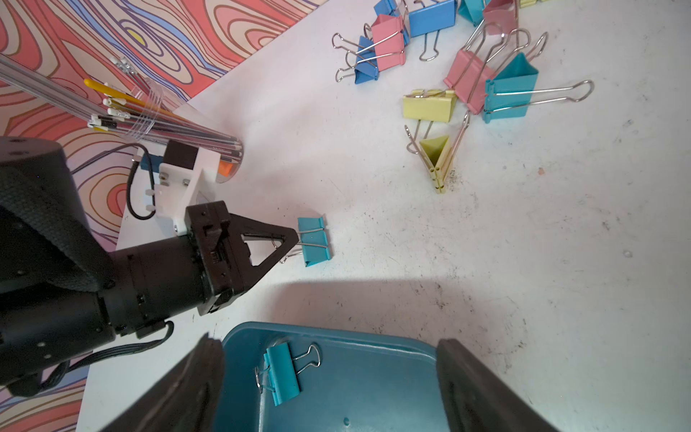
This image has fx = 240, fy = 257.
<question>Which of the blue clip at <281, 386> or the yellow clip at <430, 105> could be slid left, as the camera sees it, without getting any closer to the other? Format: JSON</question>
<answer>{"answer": "the blue clip"}</answer>
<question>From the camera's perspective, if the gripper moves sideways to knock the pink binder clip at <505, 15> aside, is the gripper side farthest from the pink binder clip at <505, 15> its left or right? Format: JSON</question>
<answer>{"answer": "left"}</answer>
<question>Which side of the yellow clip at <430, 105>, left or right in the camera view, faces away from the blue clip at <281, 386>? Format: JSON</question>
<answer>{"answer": "right"}</answer>
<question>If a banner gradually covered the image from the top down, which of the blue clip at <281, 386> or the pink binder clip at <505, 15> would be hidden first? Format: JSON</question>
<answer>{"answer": "the pink binder clip"}</answer>
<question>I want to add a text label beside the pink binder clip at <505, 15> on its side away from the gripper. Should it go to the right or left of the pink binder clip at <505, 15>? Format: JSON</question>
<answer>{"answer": "right"}</answer>
